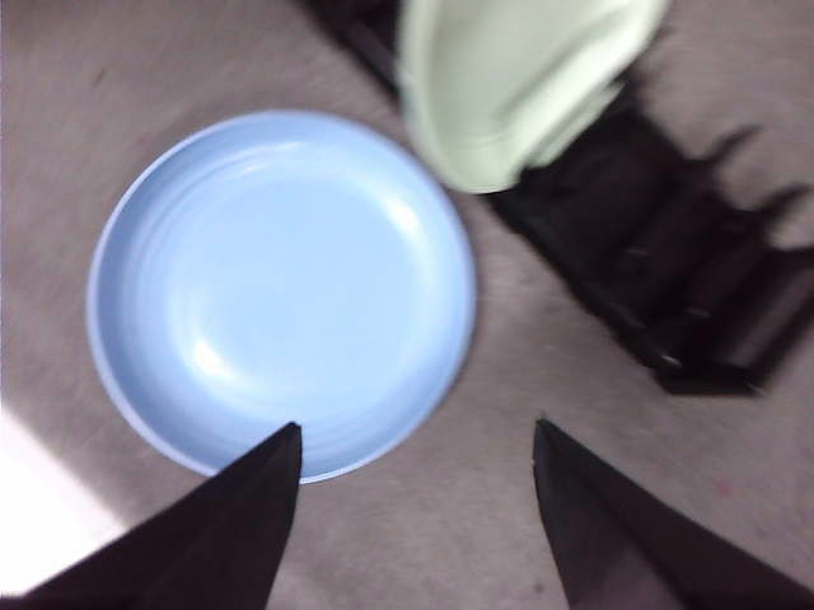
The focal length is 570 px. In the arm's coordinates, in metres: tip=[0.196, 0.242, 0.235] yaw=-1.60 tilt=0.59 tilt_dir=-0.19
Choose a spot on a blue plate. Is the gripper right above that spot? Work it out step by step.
Blue plate: pixel (281, 286)
Going straight down, the gripper lands at: (377, 430)
Offset right in the image ≈ -0.056 m
Offset up in the image ≈ 0.080 m
Image right, in the arm's axes = (cos(yaw), sin(yaw)) = (cos(-1.60), sin(-1.60)) = (-0.029, -1.000)
Image up, in the arm's axes = (-sin(yaw), cos(yaw)) = (1.000, -0.029)
Move = offset right × image right + offset up × image up = -0.056 × (-0.029, -1.000) + 0.080 × (1.000, -0.029) = (0.082, 0.054) m
Target = tip + move = (0.196, 0.242) + (0.082, 0.054) = (0.278, 0.296) m
Length of the move = √(0.082² + 0.054²) = 0.098 m
Lined up (within 0.02 m)? 0.098 ≥ 0.02, so no
